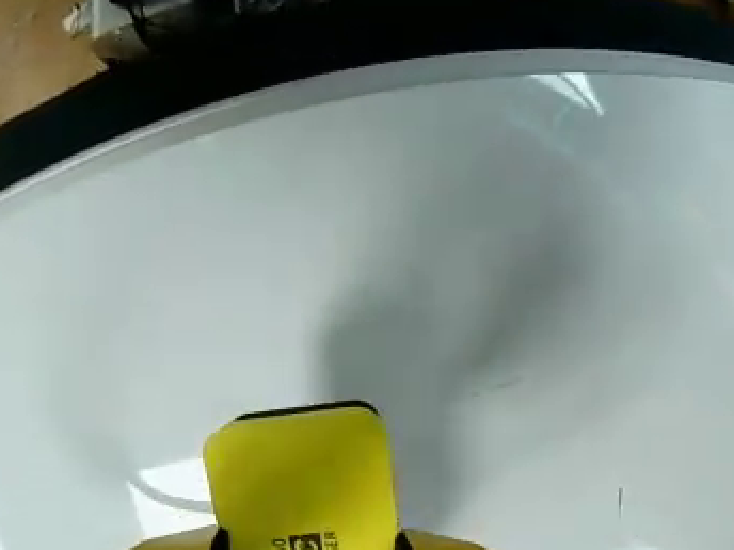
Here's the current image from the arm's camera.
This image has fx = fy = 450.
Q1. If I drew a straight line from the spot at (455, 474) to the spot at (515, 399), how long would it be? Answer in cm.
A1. 4.3 centimeters.

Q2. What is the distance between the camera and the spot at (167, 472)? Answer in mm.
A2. 179 millimeters.

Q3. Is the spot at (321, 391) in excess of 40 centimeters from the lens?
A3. No.

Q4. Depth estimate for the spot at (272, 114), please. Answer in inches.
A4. 8.0 inches.

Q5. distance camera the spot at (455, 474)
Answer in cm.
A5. 18.7 centimeters.

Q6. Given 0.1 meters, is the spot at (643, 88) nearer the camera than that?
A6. No.

